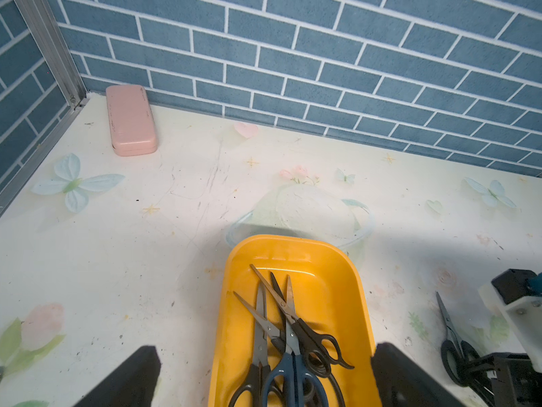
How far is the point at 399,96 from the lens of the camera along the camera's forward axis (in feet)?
1.627

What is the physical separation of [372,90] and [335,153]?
0.451ft

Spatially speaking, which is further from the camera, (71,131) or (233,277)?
(71,131)

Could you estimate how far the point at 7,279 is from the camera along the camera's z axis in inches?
10.17

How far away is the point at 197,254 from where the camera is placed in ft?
1.047

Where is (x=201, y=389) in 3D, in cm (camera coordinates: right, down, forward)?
(-7.6, 18.9, 23.5)

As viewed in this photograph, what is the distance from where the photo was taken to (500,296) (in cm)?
24.7

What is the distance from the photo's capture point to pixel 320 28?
413mm

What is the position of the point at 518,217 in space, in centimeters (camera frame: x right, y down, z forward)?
(54.2, 3.0, 51.2)

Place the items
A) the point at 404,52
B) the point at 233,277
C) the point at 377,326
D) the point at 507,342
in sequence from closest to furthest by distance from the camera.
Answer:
the point at 233,277 < the point at 377,326 < the point at 507,342 < the point at 404,52

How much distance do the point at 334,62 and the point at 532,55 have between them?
34.4 centimetres

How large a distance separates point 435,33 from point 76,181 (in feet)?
2.082

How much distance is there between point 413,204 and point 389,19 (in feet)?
1.015

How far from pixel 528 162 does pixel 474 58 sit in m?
0.371

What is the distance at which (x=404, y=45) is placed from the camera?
42.7 cm

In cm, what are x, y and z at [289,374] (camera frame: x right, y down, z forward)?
(1.9, 16.6, 22.8)

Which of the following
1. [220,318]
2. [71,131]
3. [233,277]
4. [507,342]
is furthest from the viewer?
[71,131]

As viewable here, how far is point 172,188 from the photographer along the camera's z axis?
14.75 inches

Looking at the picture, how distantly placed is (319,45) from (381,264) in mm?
378

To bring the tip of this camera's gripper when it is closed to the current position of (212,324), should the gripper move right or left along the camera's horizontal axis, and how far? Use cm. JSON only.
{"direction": "left", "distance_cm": 7.0}

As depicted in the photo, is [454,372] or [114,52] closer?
[454,372]

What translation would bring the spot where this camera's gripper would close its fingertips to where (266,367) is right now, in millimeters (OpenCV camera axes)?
(-3, 119, 157)

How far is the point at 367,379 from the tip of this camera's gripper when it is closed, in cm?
20.6

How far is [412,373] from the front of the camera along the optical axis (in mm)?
71

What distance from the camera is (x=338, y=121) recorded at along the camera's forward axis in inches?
21.35

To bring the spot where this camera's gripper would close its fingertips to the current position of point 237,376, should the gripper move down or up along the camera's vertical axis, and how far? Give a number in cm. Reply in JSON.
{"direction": "down", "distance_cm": 12.7}

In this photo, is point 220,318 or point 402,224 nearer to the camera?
point 220,318
